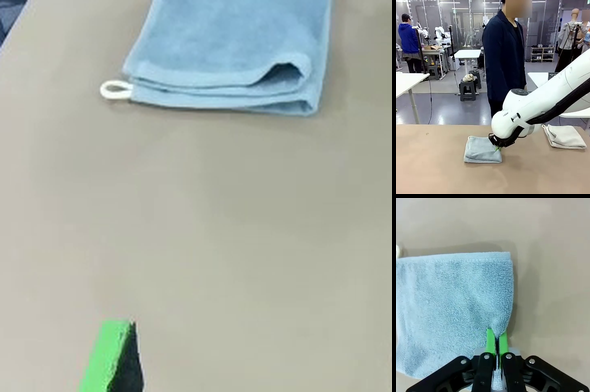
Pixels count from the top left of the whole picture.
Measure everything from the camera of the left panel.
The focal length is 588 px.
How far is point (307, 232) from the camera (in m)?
0.44
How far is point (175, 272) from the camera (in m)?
0.43
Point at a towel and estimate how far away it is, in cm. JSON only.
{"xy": [232, 41], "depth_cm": 53.9}
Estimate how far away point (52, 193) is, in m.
0.46
